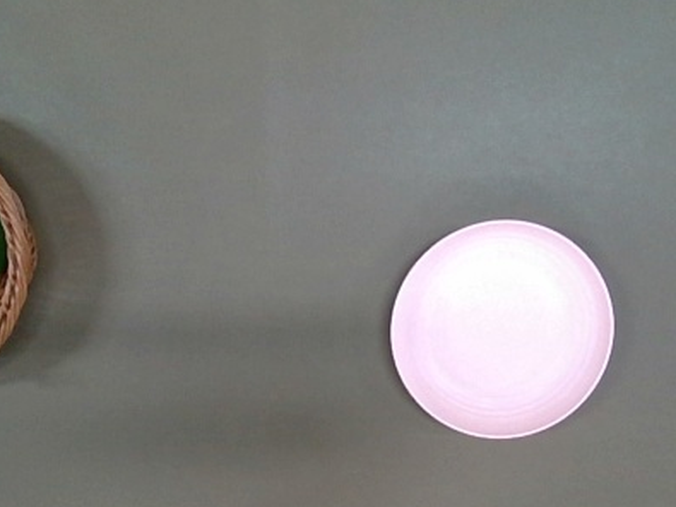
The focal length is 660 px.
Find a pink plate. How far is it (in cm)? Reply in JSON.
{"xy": [502, 322], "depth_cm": 60.4}
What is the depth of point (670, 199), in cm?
58.2
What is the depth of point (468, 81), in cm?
56.7
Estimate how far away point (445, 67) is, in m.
0.57
